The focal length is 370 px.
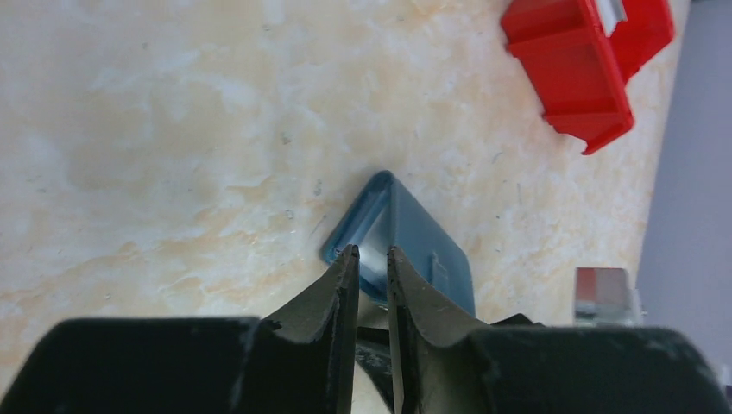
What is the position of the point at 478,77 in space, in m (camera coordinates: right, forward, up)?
(0.091, 0.318, 0.111)

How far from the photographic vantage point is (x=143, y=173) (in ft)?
0.607

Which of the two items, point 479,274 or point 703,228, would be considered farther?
point 703,228

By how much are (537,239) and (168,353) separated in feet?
1.403

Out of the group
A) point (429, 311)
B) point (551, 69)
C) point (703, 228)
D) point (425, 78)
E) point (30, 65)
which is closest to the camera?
point (429, 311)

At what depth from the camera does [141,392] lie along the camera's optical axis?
0.029 metres

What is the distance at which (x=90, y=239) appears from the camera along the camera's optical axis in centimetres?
17.6

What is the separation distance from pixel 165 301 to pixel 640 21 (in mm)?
465

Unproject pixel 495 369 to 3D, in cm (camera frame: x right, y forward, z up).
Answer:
(1.0, 3.1, -1.4)

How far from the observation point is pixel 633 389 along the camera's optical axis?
29mm

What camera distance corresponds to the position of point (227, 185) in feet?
0.688

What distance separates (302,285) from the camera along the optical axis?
24.6cm

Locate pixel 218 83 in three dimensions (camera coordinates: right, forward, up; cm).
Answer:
(-8.3, 20.0, 6.7)

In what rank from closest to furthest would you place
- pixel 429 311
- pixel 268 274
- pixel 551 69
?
pixel 429 311
pixel 268 274
pixel 551 69

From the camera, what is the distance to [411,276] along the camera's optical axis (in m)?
0.109

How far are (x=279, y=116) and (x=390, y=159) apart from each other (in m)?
0.089

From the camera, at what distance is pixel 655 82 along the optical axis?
54.4cm

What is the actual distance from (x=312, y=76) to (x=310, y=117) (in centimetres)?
2.5

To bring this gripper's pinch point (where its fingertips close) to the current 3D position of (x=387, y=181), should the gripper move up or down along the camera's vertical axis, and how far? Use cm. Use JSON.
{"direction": "up", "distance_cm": 3.7}

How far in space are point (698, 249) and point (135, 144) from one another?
0.766 metres

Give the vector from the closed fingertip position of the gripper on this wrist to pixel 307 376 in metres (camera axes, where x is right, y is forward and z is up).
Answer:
(-0.009, -0.100, -0.003)

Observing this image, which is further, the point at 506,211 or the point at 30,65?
the point at 506,211

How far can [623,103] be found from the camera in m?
0.312

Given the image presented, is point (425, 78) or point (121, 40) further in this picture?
point (425, 78)

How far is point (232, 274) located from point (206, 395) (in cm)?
20.2

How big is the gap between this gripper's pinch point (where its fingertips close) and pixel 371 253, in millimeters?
105

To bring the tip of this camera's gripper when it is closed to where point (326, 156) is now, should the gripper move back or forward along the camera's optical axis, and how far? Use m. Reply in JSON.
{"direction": "forward", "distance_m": 0.095}
